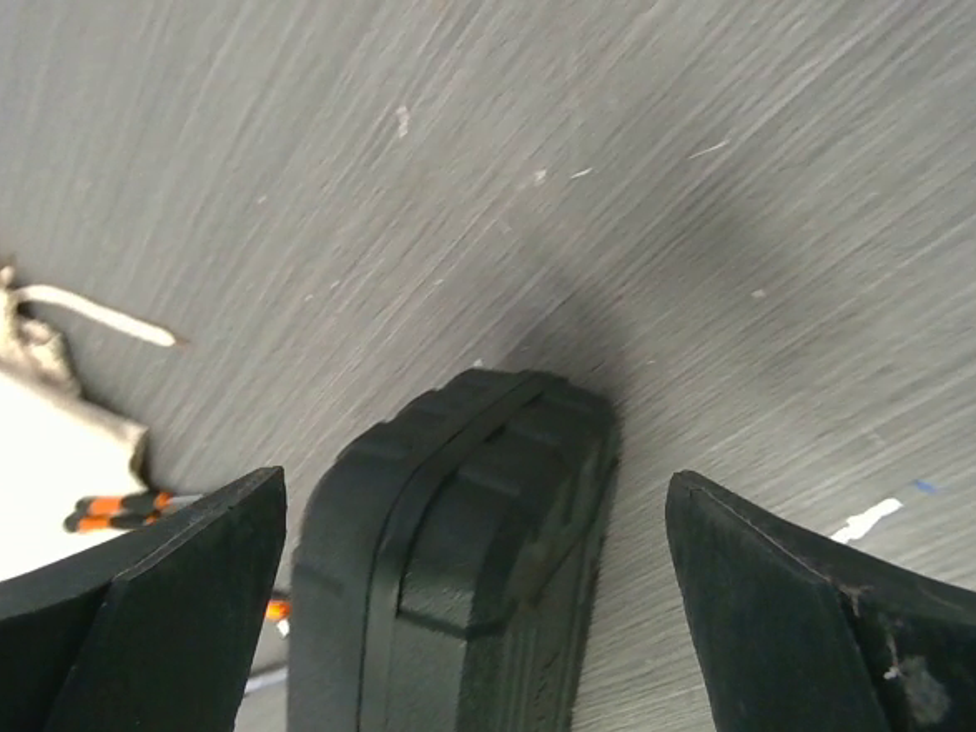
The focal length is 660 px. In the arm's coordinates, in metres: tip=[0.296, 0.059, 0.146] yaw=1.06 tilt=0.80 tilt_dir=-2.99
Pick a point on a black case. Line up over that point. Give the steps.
Black case: at (456, 523)
Going straight down, the gripper lands at: (661, 375)
Error right in the picture ~ -0.012 m
Error up in the picture ~ -0.017 m
Picture right, in the arm's axes = (cos(yaw), sin(yaw)) = (cos(1.06), sin(1.06)) = (0.489, 0.872)
Picture up, in the arm's axes = (-sin(yaw), cos(yaw)) = (-0.872, 0.489)
Move = error right * picture right + error up * picture up = -0.012 * (0.489, 0.872) + (-0.017) * (-0.872, 0.489) = (0.009, -0.019) m
New position = tip + move = (0.296, 0.059) + (0.009, -0.019) = (0.305, 0.040) m
Length of the move = sqrt(0.009**2 + (-0.019)**2) = 0.021 m
Lined up to begin with (within 0.02 m)? 0.021 >= 0.02, so no
